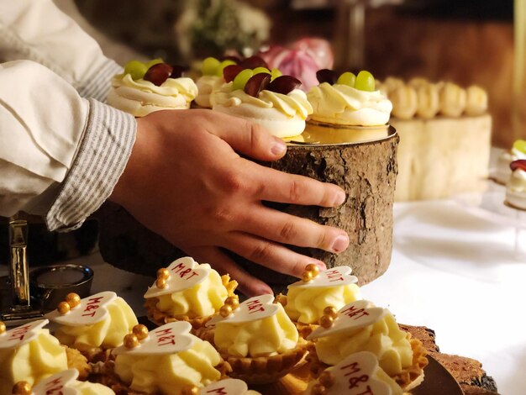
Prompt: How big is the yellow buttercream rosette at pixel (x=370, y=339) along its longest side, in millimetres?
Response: 64mm

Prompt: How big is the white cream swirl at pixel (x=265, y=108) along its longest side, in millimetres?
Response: 70mm

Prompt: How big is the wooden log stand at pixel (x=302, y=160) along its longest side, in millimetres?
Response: 217mm

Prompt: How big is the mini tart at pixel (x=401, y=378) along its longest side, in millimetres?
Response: 66mm

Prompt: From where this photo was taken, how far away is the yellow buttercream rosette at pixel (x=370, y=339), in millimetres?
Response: 597mm

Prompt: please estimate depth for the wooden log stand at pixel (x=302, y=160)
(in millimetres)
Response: 736mm

